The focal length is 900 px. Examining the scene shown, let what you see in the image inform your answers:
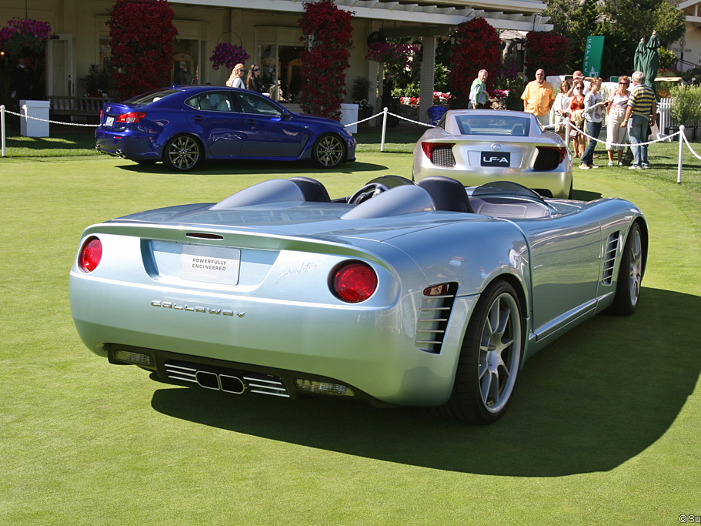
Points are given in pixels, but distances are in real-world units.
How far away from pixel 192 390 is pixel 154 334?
0.90m

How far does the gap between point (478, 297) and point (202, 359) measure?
3.88 feet

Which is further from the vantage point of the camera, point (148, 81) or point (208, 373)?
point (148, 81)

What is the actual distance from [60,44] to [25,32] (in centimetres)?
409

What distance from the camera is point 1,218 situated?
31.9 feet

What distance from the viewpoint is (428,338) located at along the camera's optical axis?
362cm

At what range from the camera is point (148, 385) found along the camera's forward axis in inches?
181

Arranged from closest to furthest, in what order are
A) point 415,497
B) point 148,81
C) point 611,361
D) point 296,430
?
1. point 415,497
2. point 296,430
3. point 611,361
4. point 148,81

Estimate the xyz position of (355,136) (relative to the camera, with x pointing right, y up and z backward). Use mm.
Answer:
(126, 3447, -24687)

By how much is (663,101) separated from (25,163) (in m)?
18.2

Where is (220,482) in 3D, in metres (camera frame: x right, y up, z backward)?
(-0.49, -0.83, -3.43)

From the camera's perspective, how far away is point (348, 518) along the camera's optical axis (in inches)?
124

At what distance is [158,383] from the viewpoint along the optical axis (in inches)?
182

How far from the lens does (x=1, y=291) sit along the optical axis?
640 cm

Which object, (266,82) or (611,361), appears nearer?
(611,361)

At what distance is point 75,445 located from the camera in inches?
148

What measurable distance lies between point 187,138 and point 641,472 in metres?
12.6

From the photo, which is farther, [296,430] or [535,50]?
[535,50]

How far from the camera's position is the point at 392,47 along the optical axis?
2852 centimetres

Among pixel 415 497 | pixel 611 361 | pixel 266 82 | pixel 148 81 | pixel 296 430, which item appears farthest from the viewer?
pixel 266 82

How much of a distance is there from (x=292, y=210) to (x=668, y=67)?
148 ft

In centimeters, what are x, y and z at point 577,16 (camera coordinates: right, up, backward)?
(1070, 1160, -4251)

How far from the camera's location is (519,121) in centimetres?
1169
